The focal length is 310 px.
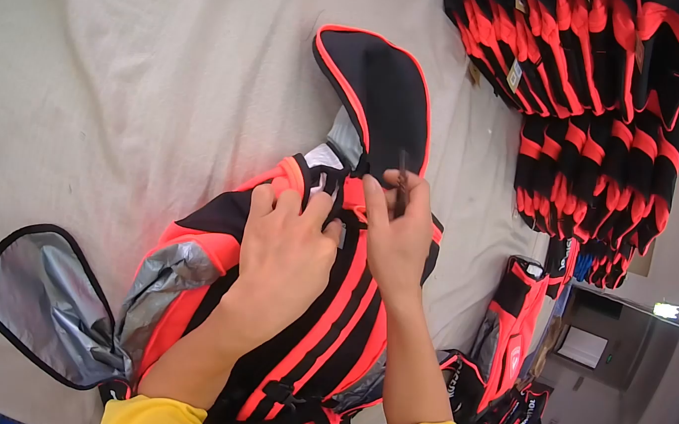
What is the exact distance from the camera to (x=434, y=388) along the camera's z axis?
321mm

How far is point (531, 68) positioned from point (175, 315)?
0.80 m

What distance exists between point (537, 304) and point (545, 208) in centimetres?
45.2

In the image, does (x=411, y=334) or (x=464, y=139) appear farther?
(x=464, y=139)

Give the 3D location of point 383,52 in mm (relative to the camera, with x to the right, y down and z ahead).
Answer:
(70, -227, 392)

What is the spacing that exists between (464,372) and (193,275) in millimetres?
870

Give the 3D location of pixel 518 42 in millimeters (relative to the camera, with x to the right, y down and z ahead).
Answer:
(394, -346, 491)

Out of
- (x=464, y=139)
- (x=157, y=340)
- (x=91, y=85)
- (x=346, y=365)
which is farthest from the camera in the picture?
(x=464, y=139)

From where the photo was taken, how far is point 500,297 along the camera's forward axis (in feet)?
2.81

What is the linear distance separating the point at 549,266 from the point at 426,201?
134.4 centimetres

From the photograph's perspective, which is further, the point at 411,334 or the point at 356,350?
the point at 356,350

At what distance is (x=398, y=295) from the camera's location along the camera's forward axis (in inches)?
12.20

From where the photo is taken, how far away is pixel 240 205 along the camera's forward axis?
30.6 cm

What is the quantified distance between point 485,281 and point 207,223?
81.0 cm

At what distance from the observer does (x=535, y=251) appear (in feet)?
3.54

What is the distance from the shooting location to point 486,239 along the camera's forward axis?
78.0 cm

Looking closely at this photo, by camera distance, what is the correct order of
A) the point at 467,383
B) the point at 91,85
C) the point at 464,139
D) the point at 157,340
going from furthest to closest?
1. the point at 467,383
2. the point at 464,139
3. the point at 157,340
4. the point at 91,85

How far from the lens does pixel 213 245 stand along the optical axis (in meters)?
0.28

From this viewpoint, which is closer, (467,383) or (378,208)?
(378,208)

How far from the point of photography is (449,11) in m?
0.56

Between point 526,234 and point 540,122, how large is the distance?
0.41 meters

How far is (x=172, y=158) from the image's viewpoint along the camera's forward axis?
324mm

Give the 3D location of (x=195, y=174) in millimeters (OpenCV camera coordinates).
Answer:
(-178, -45, 346)
